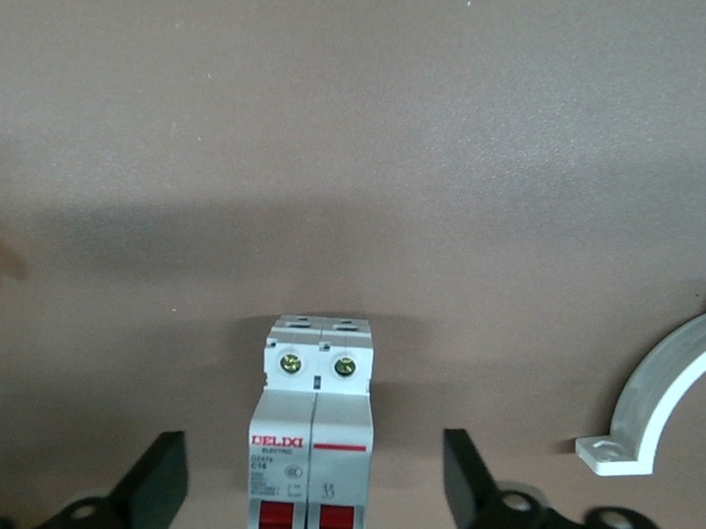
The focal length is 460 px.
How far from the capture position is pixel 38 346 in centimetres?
19.1

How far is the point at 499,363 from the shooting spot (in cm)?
19.3

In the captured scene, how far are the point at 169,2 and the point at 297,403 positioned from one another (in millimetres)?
152

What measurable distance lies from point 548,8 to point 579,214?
0.077 m

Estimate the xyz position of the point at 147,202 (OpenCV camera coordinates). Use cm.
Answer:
(-8.2, -2.4, 18.2)

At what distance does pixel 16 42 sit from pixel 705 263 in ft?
0.924

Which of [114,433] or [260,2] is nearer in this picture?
[260,2]

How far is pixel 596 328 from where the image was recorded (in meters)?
0.190

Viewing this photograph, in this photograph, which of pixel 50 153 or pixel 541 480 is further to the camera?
pixel 541 480

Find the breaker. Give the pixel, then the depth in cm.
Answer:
(314, 444), 13.2 cm

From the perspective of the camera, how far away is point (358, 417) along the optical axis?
0.459 feet

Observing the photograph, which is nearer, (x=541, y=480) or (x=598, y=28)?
(x=598, y=28)

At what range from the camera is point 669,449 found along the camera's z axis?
0.651 feet

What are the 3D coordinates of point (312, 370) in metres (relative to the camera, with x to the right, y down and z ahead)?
(-0.013, 0.034, 0.149)

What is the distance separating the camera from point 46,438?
198 mm

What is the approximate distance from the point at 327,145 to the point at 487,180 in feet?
0.209

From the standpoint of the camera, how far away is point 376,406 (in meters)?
0.196

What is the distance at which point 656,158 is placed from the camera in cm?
18.0
